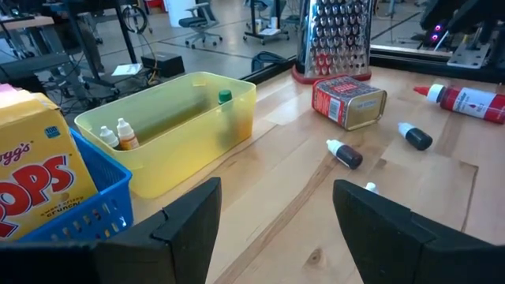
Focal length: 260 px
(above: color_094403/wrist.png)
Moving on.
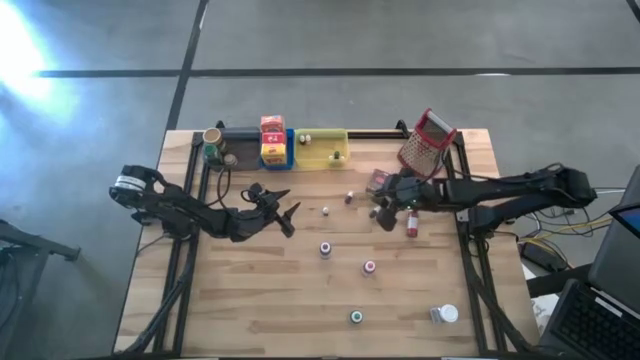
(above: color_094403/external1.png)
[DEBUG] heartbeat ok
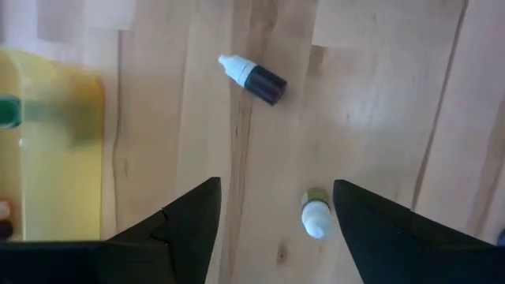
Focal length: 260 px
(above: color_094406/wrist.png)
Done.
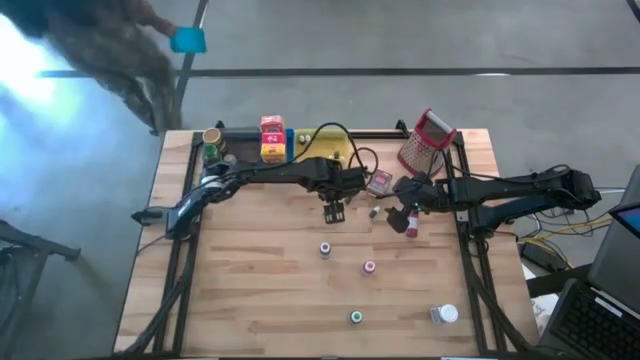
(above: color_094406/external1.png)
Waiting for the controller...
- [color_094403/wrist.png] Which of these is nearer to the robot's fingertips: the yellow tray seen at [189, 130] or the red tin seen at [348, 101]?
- The answer is the yellow tray.
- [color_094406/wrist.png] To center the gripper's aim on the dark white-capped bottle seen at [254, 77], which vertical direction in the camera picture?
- Shift up.
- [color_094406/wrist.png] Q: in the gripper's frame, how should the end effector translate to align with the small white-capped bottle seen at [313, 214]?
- About 0.025 m to the right and 0.036 m down.
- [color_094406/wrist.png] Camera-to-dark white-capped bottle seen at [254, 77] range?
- I'd say 0.165 m.
